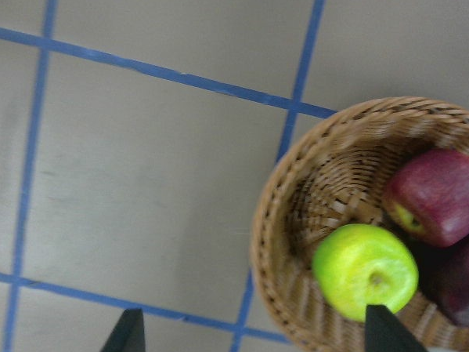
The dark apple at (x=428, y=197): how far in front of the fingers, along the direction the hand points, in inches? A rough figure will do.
6
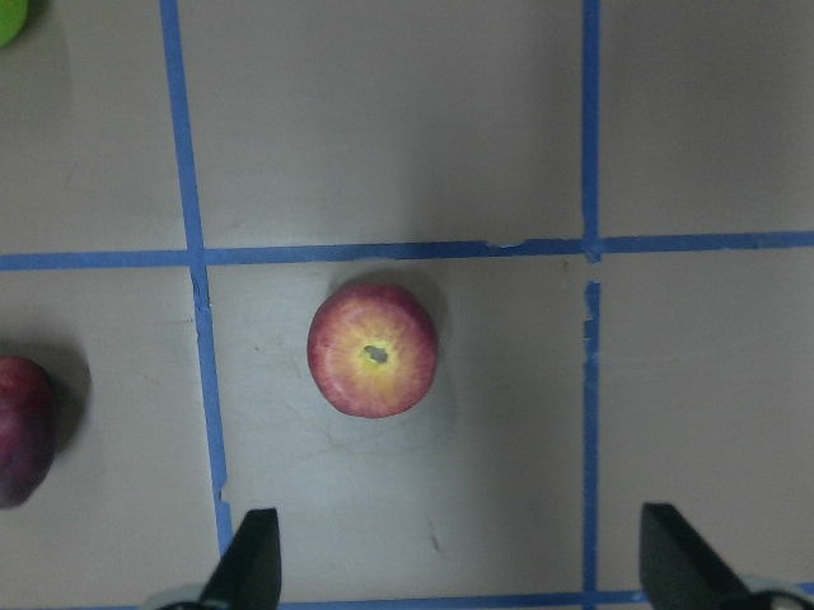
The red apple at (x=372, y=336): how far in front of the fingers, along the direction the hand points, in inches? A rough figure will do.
6
